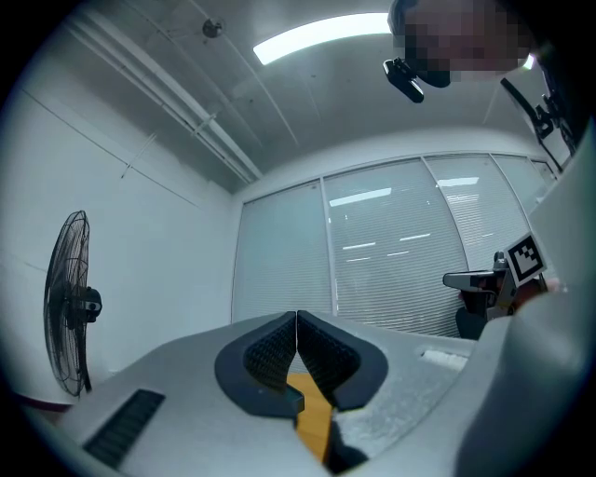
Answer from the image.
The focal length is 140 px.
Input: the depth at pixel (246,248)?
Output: About 162.7 cm.
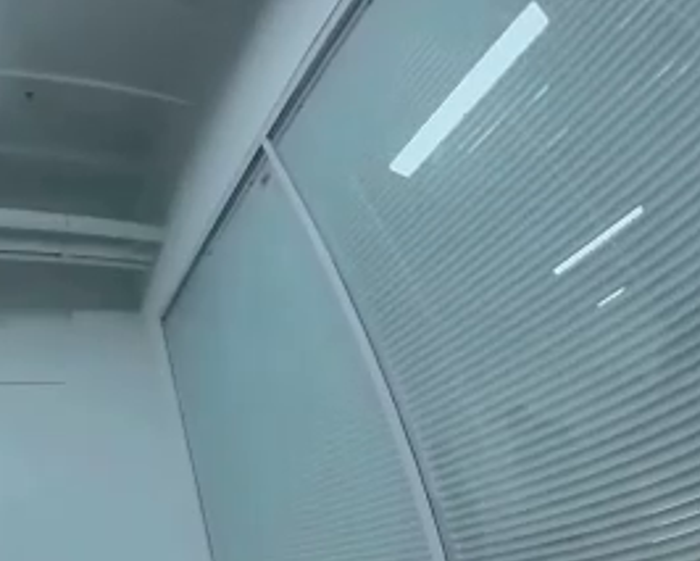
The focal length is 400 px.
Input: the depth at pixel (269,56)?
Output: About 155.5 cm.
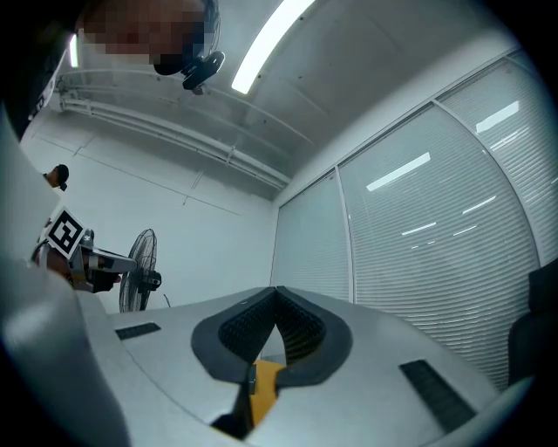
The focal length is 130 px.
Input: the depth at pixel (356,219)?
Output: About 96.4 cm.
